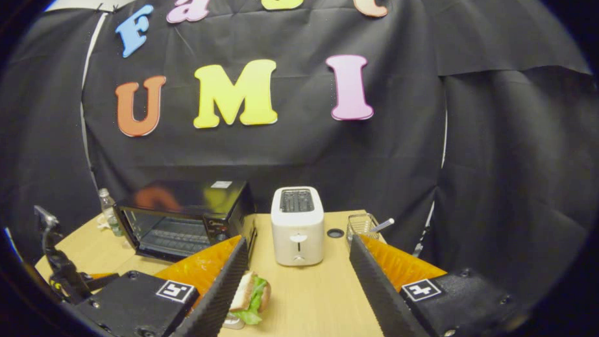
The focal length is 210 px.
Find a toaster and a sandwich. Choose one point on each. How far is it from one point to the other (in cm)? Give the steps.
Toaster: at (296, 226), depth: about 43.9 cm
Sandwich: at (249, 299), depth: about 23.9 cm
Difference across the image: about 10.1 cm
Depth difference = 43.9 - 23.9 = 20.0 cm
Total distance = sqrt(difference across the image^2 + depth difference^2) = sqrt(10.1^2 + 20.0^2) = 22.4 cm
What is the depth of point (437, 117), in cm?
72.3
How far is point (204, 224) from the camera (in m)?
0.383
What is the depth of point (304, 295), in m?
0.361
